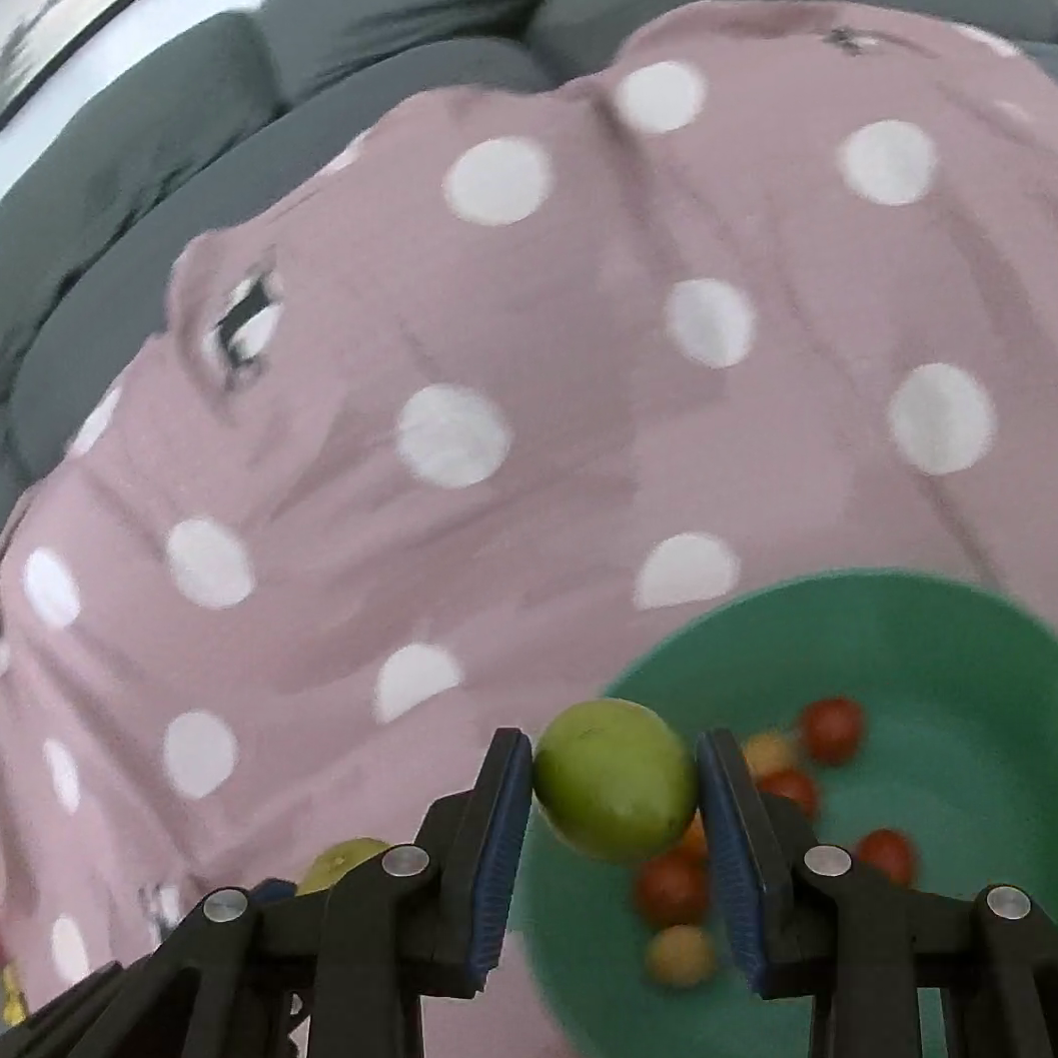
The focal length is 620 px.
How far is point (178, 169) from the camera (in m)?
0.403
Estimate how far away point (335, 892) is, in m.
0.068
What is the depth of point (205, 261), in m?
0.360
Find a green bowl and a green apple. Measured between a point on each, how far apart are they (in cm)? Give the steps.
Green bowl: pixel (994, 751), depth ≈ 20.7 cm
Green apple: pixel (616, 778), depth ≈ 10.9 cm
Gap in the image plane ≈ 15.4 cm
Depth gap = 20.7 - 10.9 = 9.8 cm
Straight-line distance = √(gap in the image plane² + depth gap²) = √(15.4² + 9.8²) = 18.3 cm
